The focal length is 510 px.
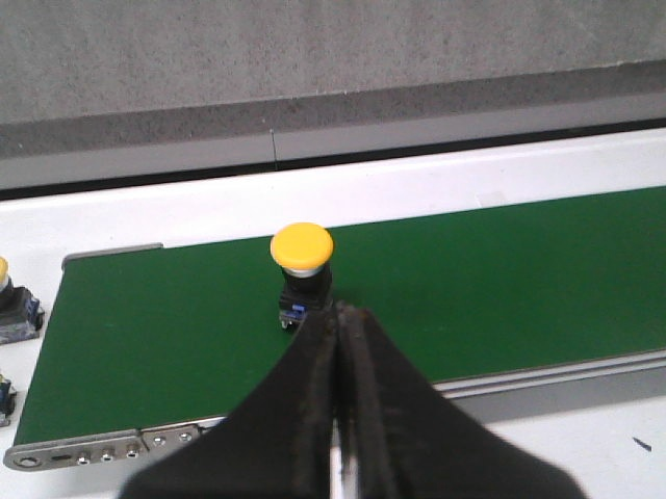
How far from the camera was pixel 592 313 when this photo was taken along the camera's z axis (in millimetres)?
356

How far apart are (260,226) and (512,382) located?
290 millimetres

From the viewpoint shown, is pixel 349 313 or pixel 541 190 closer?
pixel 349 313

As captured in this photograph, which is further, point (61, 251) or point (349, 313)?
point (61, 251)

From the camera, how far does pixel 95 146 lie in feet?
1.746

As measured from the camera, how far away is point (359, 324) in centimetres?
10.5

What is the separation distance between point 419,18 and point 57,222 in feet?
1.485

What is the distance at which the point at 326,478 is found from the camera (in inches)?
2.79

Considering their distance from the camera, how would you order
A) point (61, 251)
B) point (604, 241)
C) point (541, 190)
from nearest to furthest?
point (604, 241) < point (61, 251) < point (541, 190)

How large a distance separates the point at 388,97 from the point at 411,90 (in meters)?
0.024

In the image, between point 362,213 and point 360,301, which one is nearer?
point 360,301

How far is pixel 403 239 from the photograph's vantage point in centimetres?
41.2

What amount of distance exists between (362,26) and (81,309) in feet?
1.364

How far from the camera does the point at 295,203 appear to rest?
549 mm

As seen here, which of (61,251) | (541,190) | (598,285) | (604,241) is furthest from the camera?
(541,190)

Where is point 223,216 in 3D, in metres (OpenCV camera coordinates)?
(-0.117, -0.010, 0.538)

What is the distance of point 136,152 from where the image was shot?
54.7 centimetres

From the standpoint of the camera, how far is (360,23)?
579 millimetres

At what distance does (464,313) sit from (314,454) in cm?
31.1

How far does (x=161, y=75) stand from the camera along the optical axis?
55.4 cm

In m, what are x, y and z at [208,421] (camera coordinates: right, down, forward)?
(-0.076, 0.119, 0.313)

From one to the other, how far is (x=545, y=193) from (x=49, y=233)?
1.701ft

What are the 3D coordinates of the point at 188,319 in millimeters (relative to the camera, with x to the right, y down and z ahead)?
(-103, 66, 364)
